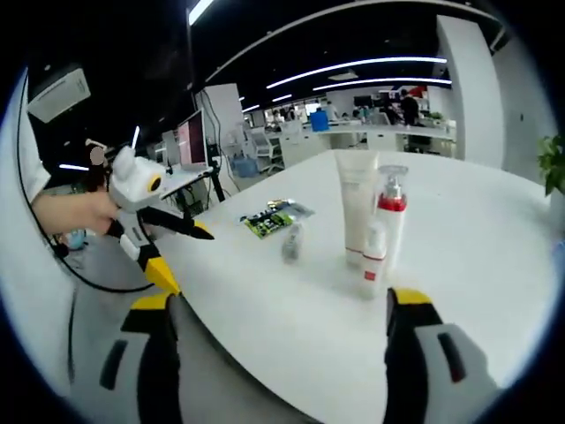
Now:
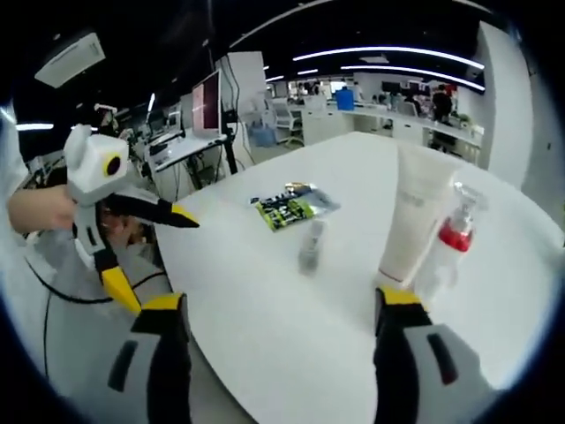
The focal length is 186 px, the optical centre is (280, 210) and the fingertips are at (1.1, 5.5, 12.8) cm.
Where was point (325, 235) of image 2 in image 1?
[302, 233]
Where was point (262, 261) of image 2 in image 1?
[254, 261]
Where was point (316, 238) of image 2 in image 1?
[294, 235]
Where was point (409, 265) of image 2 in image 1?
[364, 237]
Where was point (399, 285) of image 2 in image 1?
[363, 257]
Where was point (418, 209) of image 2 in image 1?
[355, 191]
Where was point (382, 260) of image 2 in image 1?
[345, 239]
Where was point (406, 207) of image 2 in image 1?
[347, 192]
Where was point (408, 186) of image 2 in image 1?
[345, 177]
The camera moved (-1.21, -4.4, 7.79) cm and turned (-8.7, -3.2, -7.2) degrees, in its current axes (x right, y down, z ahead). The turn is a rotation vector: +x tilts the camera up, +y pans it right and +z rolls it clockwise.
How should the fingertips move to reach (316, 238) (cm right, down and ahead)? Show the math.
Same point in image 1: (294, 235)
Lens distortion: small
Corrected for the turn = (294, 235) rotated by (8.7, 3.2, 7.2) degrees = (303, 209)
Shift in y = 209 - 238 = -29 px
Pixels from centre = 209 - 210 = -1 px
Depth = (focal length * move down - pixels from centre * move ahead) / shift = (186 * (-4.4) - (-1) * 7.79) / (-29) = (-818.4 - (-7.79)) / (-29) = -810.61 / (-29) = 28.0 cm
Right of the camera ≈ 5.5 cm
Down from the camera ≈ 4.4 cm
From the fingertips = (right, down, depth) - fingertips = (5.5, 4.4, 28.0) - (1.1, 5.5, 12.8) = (4.4, -1.1, 15.2) cm
Is that point where the fingertips would close? no
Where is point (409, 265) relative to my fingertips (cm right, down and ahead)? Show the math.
Same point in image 1: (364, 237)
Lens distortion: too large to triangulate
Depth by eye ≈ 16.8 cm
Right of the camera ≈ 14.7 cm
Down from the camera ≈ 6.3 cm
From the fingertips = (right, down, depth) - fingertips = (14.7, 6.3, 16.8) - (1.1, 5.5, 12.8) = (13.6, 0.8, 4.0) cm
Is that point where the fingertips would close? no
